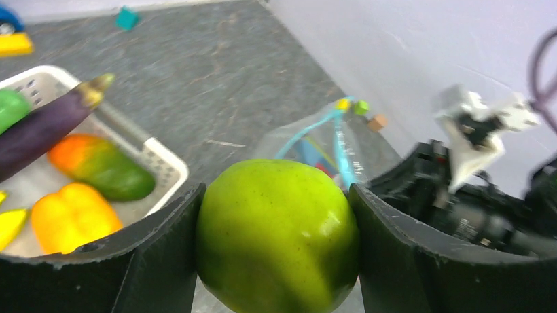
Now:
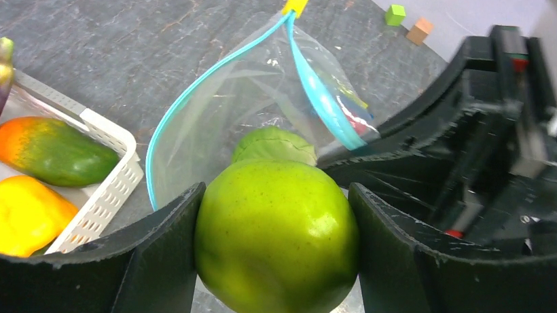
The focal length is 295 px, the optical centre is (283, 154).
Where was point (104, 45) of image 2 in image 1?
[142, 85]
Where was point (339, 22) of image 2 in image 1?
[322, 104]
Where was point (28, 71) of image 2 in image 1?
hidden
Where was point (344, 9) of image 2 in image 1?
[326, 95]
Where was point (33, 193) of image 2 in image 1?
[95, 199]
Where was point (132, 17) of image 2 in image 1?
[166, 67]
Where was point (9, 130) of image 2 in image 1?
[75, 144]
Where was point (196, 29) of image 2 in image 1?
[217, 88]
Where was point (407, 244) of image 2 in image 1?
on the gripper
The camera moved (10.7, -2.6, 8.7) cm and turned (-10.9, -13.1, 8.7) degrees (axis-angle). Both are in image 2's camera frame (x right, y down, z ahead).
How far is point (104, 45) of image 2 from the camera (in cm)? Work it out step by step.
Same point in image 1: (142, 85)
Lens distortion: small
Without the rotation = (142, 85) rotated by (10.9, 13.1, -8.7) degrees = (200, 48)
Disparity in x = 200 − 104 = 96 px
Pixels from centre = 200 − 283 = -83 px
Depth = (focal length × move right − pixels from centre × move ahead) / disparity = (295 × 10.7 − (-83) × 8.7) / 96 = (3156.5 − (-722.1)) / 96 = 3878.6 / 96 = 40.4 cm
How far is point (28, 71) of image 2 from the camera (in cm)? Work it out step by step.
Same point in image 1: hidden, so can't triangulate
Estimated depth ≈ 36.9 cm
